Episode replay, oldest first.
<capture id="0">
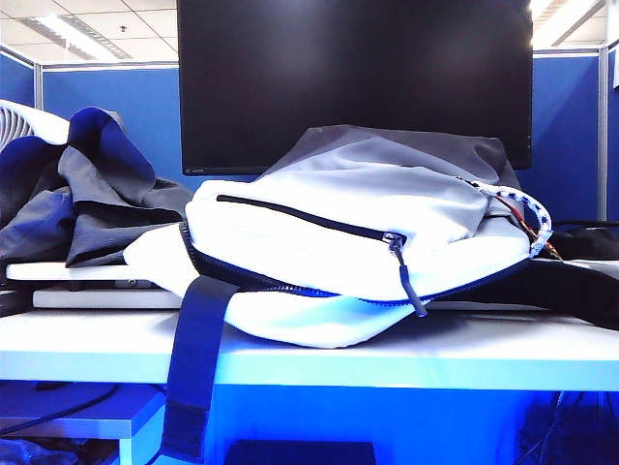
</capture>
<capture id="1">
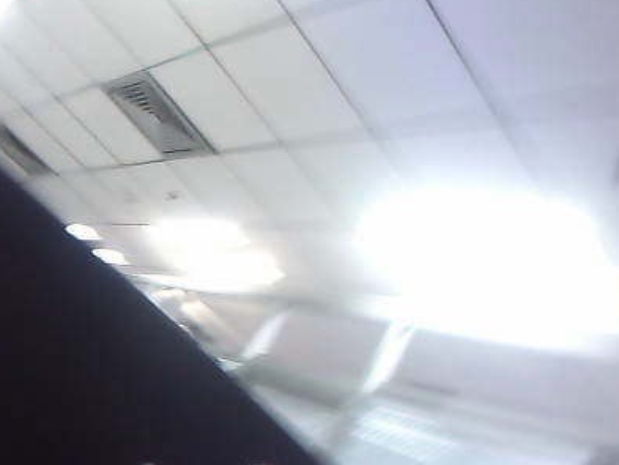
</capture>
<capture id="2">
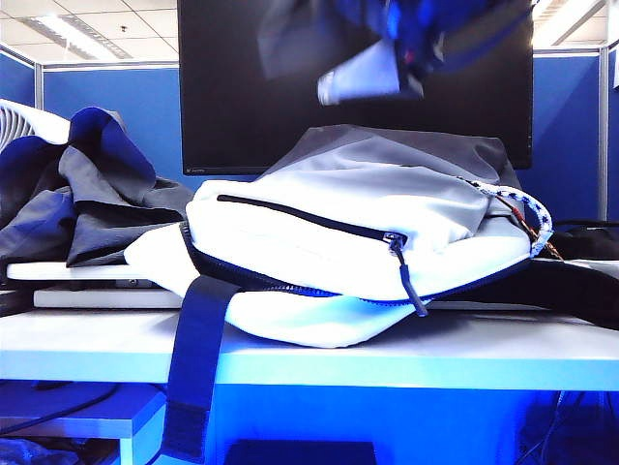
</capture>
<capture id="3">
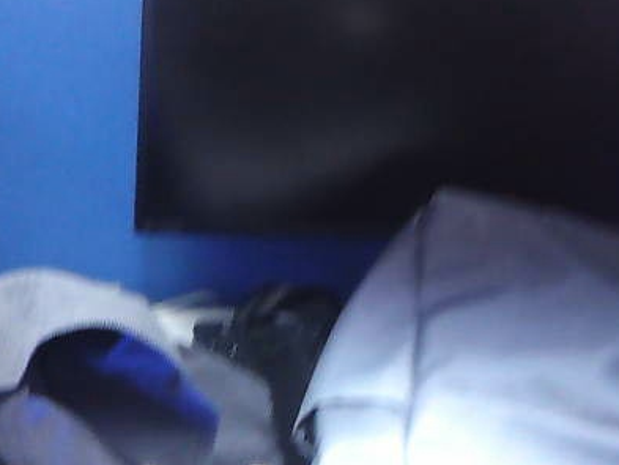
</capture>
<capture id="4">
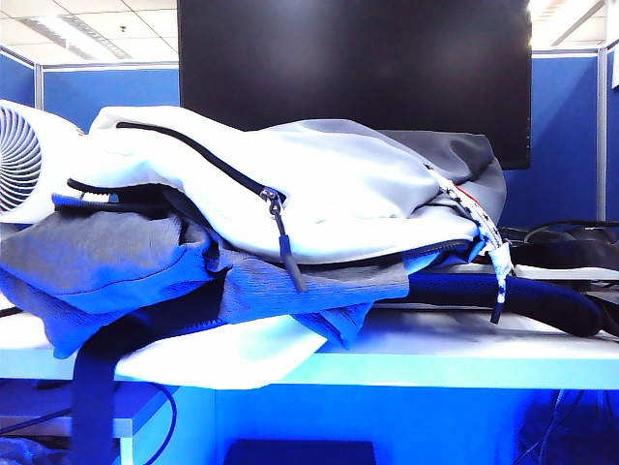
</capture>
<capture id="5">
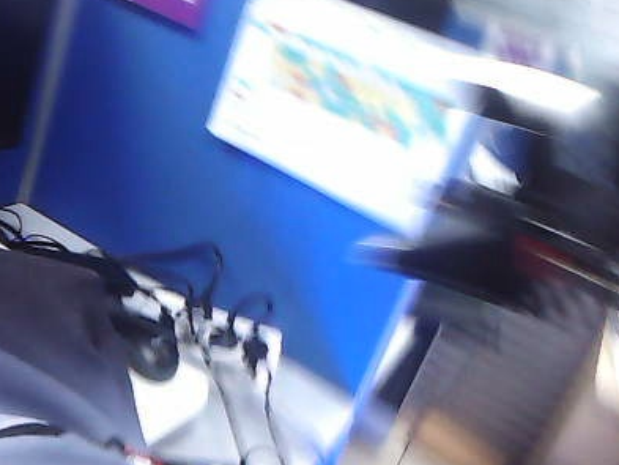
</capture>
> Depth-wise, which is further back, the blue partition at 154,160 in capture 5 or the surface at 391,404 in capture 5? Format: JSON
{"value": "surface at 391,404 in capture 5"}
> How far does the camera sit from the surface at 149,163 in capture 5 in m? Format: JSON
{"value_m": 1.01}
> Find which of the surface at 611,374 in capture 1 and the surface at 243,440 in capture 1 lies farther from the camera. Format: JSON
{"value": "surface at 611,374 in capture 1"}
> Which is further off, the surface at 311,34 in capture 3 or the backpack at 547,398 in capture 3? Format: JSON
{"value": "surface at 311,34 in capture 3"}
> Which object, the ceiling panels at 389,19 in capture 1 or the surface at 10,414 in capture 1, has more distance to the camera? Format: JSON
{"value": "ceiling panels at 389,19 in capture 1"}
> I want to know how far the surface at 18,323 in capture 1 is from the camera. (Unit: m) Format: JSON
{"value_m": 0.66}
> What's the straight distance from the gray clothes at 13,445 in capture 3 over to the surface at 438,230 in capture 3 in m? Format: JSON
{"value_m": 0.32}
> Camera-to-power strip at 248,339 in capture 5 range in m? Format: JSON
{"value_m": 0.94}
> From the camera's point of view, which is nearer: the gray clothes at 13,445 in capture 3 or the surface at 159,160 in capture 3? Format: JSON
{"value": "gray clothes at 13,445 in capture 3"}
